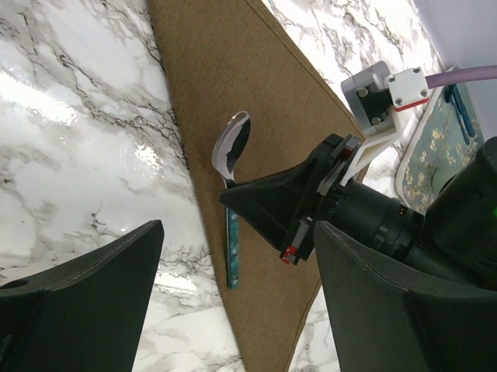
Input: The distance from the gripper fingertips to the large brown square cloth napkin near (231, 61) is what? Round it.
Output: 23 cm
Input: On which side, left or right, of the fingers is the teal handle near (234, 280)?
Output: left
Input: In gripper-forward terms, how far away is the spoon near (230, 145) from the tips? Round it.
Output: 12 cm
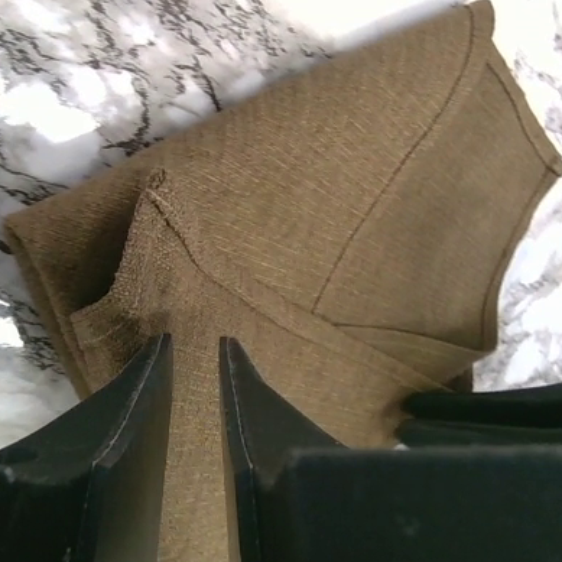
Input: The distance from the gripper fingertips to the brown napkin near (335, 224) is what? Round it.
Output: 11 cm
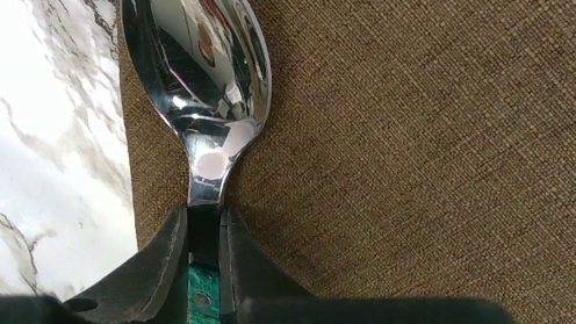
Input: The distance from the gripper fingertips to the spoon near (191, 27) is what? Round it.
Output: 6 cm
